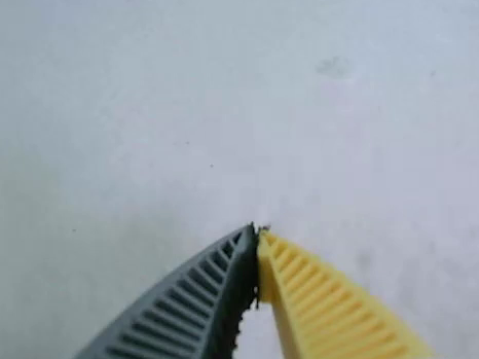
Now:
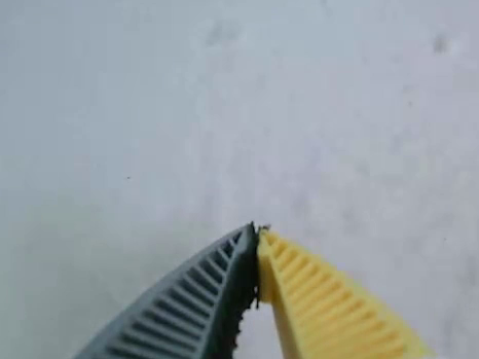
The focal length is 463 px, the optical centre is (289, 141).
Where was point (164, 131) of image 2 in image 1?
[242, 127]
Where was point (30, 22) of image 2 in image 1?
out of view
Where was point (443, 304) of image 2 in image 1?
out of view
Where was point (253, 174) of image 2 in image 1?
[314, 202]
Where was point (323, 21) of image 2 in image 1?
[420, 83]
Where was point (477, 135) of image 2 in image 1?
out of view
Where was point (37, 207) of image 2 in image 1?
[102, 150]
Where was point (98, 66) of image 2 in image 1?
[197, 40]
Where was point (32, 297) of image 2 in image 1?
[71, 235]
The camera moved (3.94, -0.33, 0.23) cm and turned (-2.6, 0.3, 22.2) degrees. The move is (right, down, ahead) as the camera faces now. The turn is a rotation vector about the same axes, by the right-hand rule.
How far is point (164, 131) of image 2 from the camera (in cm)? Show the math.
Match in image 1: (242, 127)
Lens distortion: small
Corrected for the turn = (242, 127) rotated by (2.6, -0.3, -22.2) degrees = (234, 126)
Parallax in x = 234 - 164 = 70 px
Pixels from centre = 234 - 289 = -55 px
Depth = (focal length * move right - pixels from centre * move ahead) / parallax = (463 * 3.94 - (-55) * 0.23) / 70 = (1824.22 - (-12.65)) / 70 = 1836.87 / 70 = 26.2 cm
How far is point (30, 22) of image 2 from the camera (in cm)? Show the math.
Match in image 1: out of view, so can't triangulate
Depth by eye ≈ 35.8 cm
